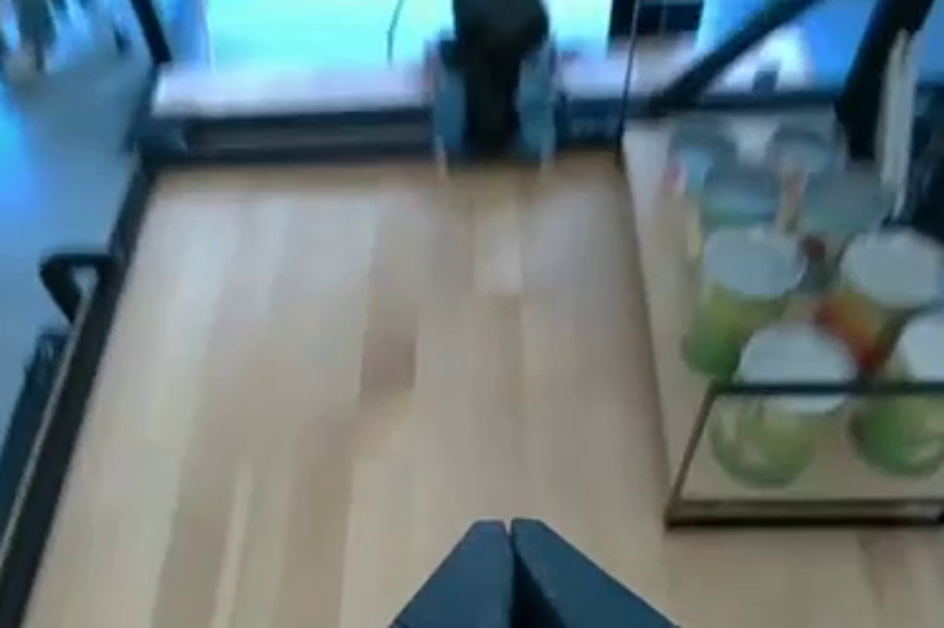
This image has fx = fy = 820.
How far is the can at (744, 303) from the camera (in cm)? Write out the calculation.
Actual span ≈ 5.5 cm
Endpoints: (700, 288), (779, 315)
Span in the image = √((779 - 700)² + (315 - 288)²) = 83 px
Depth = focal length × actual span / span in the image = 820 × 5.5 / 83 = 54.3 cm
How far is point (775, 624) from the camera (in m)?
0.564
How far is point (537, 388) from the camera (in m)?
0.689
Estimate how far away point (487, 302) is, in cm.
74.5
